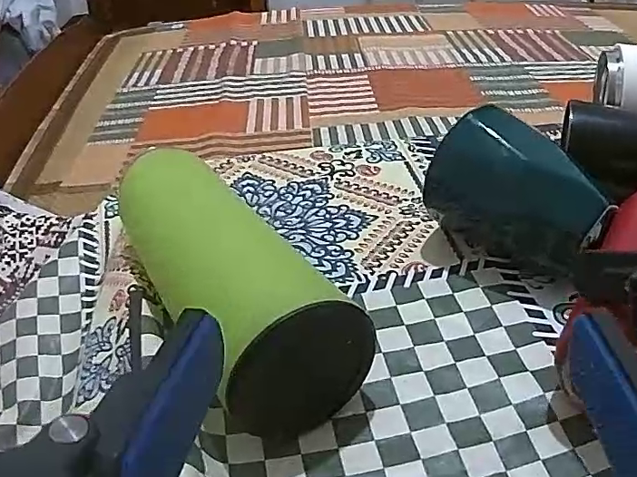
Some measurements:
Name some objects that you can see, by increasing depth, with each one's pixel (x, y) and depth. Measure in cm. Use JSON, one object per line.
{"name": "green cylindrical tumbler", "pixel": [297, 349], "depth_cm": 18.4}
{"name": "dark teal tumbler", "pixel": [494, 181], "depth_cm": 27.2}

